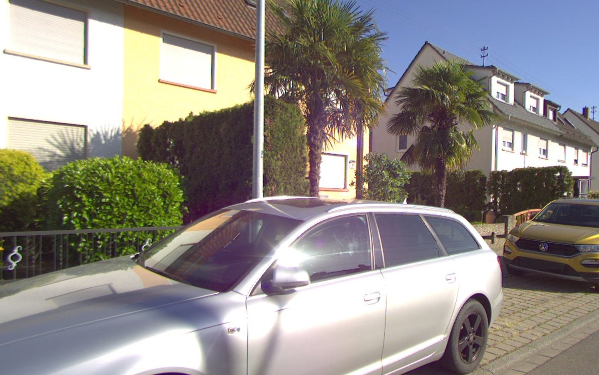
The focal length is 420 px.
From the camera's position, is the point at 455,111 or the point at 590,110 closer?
the point at 455,111

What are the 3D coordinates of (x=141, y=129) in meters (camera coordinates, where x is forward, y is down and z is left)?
(10.23, -1.33, 3.75)

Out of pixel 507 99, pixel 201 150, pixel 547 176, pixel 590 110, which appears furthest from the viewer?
pixel 590 110

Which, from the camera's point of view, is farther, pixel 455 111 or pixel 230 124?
pixel 455 111

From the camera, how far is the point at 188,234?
341 centimetres

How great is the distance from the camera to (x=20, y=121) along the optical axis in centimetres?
983

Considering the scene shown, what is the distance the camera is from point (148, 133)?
33.4 feet

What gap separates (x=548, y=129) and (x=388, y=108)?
25665 mm

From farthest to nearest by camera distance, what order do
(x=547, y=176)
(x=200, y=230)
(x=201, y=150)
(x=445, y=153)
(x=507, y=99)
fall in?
(x=507, y=99)
(x=547, y=176)
(x=445, y=153)
(x=201, y=150)
(x=200, y=230)

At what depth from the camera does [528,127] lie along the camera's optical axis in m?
26.6

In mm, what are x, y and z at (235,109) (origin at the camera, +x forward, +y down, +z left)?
(7088, -1247, 1051)

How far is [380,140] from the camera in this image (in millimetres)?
30044

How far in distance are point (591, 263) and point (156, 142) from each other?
894cm

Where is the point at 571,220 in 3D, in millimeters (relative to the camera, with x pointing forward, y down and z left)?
(9106, 695, -6004)

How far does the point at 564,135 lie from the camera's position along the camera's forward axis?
30.8 metres

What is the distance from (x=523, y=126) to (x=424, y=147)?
698 inches

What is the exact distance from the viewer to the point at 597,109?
53.0 m

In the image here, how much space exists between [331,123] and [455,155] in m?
3.95

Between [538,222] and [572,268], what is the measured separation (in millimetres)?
1235

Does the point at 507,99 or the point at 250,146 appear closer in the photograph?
the point at 250,146

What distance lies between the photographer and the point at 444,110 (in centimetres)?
1263

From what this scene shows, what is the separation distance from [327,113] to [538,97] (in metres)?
26.3

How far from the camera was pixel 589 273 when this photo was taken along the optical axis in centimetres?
680
